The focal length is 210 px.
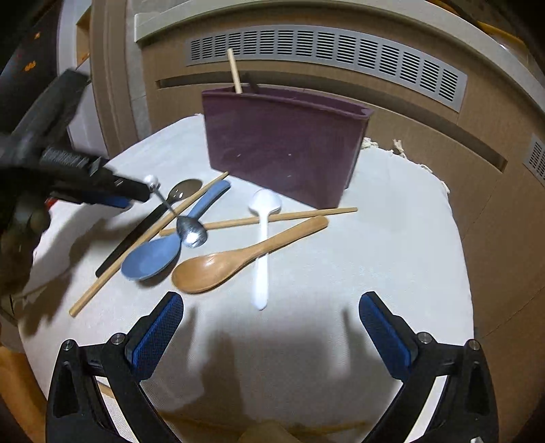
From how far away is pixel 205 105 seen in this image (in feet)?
0.66

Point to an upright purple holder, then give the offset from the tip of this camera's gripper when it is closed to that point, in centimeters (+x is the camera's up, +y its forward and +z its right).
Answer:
[283,147], offset (11.7, 6.2, 1.0)

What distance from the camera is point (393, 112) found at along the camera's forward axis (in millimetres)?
280

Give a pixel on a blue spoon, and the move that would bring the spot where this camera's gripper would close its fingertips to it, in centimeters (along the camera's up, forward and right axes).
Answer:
(152, 256), offset (1.5, 2.8, -10.3)

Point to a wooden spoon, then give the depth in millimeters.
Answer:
[218, 269], 155 millimeters

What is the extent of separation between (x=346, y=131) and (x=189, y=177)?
0.20 metres

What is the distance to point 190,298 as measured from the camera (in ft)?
0.48

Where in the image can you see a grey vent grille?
(324, 51)

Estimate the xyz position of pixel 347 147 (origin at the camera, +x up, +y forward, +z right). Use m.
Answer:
(0.071, 0.162, 0.065)

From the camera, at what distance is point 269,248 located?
178mm

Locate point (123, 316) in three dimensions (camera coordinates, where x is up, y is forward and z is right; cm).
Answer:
(-6.9, 12.7, -11.9)

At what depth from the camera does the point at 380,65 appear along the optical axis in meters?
0.23

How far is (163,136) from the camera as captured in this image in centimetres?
36.3

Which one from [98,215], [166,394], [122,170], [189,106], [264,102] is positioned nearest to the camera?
[166,394]

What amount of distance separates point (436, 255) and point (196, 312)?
24.7 cm

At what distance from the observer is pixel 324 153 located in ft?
0.57

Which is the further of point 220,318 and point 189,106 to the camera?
point 189,106

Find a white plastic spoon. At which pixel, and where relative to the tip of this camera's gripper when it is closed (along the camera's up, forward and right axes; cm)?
(262, 239), offset (2.9, 6.0, -0.9)

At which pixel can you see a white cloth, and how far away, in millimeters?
(375,259), 179 millimeters

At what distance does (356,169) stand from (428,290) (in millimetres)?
201

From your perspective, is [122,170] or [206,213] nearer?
[206,213]

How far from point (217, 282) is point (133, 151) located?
0.35 metres

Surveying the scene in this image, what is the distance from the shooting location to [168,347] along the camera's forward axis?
0.12 m
